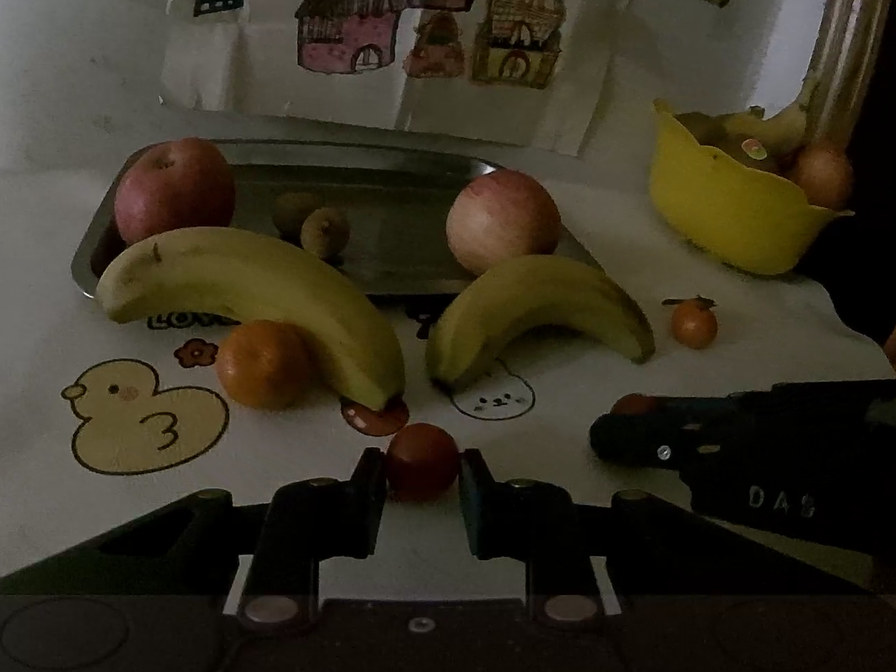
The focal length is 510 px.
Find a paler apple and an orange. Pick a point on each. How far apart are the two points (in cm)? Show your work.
Paler apple: pixel (501, 221), depth ~ 25.5 cm
Orange: pixel (263, 363), depth ~ 17.7 cm
Difference across the image ~ 11.9 cm
Depth difference = 25.5 - 17.7 = 7.8 cm
Distance = sqrt(difference across the image**2 + depth difference**2) = sqrt(11.9**2 + 7.8**2) = 14.2 cm
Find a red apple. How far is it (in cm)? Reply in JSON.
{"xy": [174, 189], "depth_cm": 22.8}
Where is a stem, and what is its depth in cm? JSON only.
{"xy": [702, 302], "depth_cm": 28.2}
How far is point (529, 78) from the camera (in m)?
0.39
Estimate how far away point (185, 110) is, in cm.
33.6
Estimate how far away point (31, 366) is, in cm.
17.8
